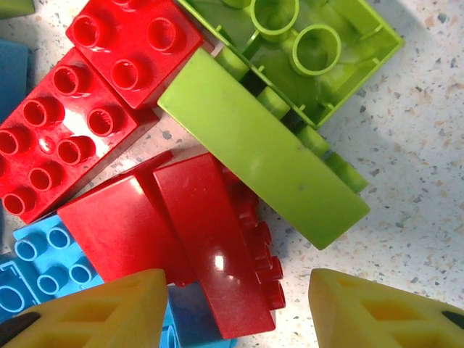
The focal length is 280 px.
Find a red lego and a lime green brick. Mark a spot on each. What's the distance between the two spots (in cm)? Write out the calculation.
Red lego: at (71, 127), depth ~ 9.6 cm
Lime green brick: at (286, 170), depth ~ 7.8 cm
Offset across the image ~ 7.1 cm
Depth offset = 9.6 - 7.8 = 1.8 cm
Straight-line distance = sqrt(offset across the image**2 + depth offset**2) = sqrt(7.1**2 + 1.8**2) = 7.3 cm
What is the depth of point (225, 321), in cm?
9.7
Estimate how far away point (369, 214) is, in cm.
11.1
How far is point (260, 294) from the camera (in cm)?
9.2
